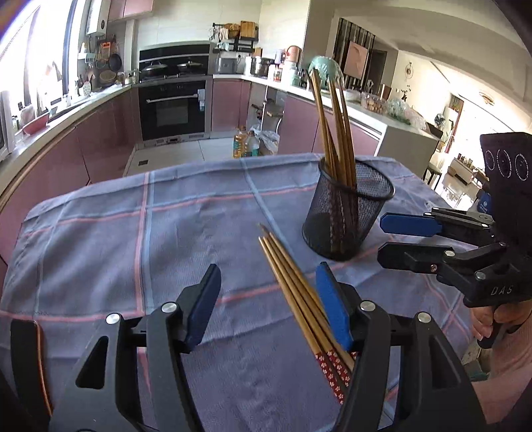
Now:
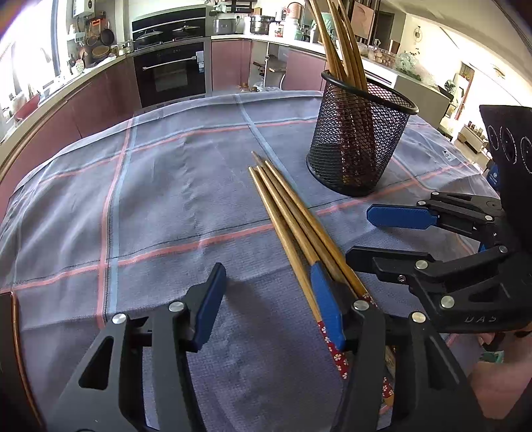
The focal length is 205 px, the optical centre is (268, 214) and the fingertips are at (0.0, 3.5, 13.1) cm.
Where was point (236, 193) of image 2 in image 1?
[248, 259]
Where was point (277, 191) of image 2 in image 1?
[279, 259]
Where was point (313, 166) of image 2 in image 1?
[307, 237]
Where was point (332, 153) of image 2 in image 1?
[323, 227]
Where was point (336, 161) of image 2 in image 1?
[326, 234]
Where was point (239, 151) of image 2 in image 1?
[248, 221]
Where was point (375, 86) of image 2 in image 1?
[361, 166]
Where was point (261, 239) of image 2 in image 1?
[269, 297]
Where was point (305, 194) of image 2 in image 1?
[301, 261]
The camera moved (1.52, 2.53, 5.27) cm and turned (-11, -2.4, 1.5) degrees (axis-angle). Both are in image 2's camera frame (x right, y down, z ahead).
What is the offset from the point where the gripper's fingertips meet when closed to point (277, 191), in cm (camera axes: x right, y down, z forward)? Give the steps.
Match in image 1: (279, 259)
Lens distortion: small
With the camera's turn undone = (279, 259) rotated by (11, 2.4, -1.5) degrees = (288, 219)
Parallax in y = 219 - 191 = 28 px
Pixels from centre = 219 - 214 = 5 px
Depth = (focal length × move down - pixels from centre × move ahead) / parallax = (205 × 2.53 - 5 × 5.27) / 28 = (518.65 - 26.35) / 28 = 492.3 / 28 = 17.6 cm
Right of the camera = (x - centre x) × depth / focal length = (277 - 268) × 17.6 / 205 = 0.8 cm
Down from the camera = (y - centre y) × depth / focal length = (191 - 214) × 17.6 / 205 = -2.0 cm
Offset = (right, down, depth) - fingertips = (0.8, -2.0, 17.6) - (0.0, 3.5, 13.1) = (0.8, -5.5, 4.5) cm
Between the fingers? no
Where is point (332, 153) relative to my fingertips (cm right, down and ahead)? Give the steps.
Match in image 1: (323, 227)
Lens distortion: too large to triangulate
Depth by eye ≈ 16.6 cm
Right of the camera ≈ 5.6 cm
Down from the camera ≈ -5.3 cm
Offset = (right, down, depth) - fingertips = (5.6, -5.3, 16.6) - (0.0, 3.5, 13.1) = (5.6, -8.8, 3.5) cm
Between the fingers? no
